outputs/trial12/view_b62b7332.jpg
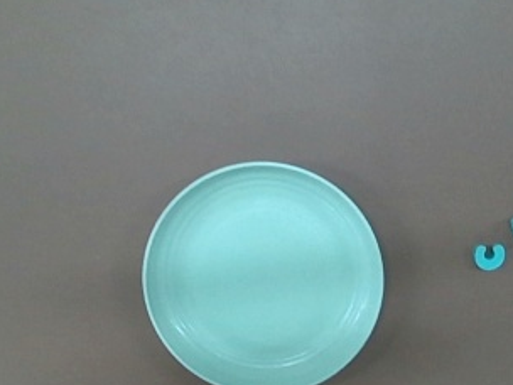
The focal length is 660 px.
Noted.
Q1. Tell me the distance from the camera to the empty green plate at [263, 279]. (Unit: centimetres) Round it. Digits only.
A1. 55

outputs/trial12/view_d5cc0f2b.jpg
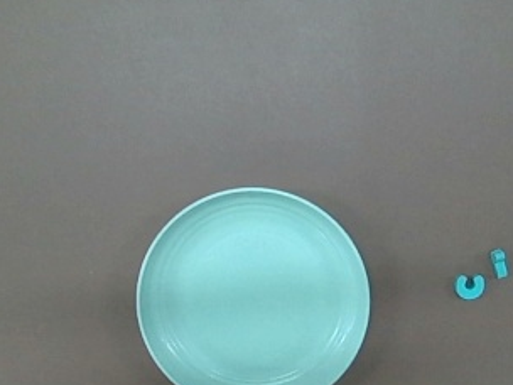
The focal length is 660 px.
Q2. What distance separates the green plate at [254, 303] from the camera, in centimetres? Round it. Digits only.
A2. 57

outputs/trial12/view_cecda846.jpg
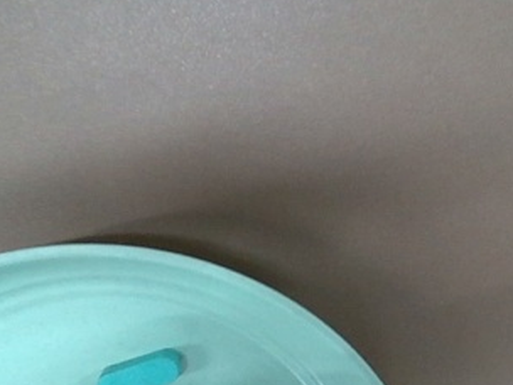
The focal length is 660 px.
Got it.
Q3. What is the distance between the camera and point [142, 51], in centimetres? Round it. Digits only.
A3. 19

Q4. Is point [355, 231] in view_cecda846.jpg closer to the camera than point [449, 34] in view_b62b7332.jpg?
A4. yes

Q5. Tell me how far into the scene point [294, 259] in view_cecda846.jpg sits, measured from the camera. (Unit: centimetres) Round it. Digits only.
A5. 20

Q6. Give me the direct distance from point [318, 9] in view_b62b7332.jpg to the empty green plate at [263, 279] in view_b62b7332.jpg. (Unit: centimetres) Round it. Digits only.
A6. 22

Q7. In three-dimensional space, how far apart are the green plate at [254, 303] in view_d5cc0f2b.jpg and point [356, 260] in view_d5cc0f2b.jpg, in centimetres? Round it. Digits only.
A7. 10

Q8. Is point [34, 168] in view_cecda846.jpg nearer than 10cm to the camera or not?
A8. no

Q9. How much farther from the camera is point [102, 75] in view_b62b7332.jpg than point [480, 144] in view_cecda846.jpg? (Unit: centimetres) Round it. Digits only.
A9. 35

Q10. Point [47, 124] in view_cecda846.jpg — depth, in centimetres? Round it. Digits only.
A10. 19

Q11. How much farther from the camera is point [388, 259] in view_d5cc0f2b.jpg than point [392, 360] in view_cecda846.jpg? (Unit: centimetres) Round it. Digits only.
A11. 36

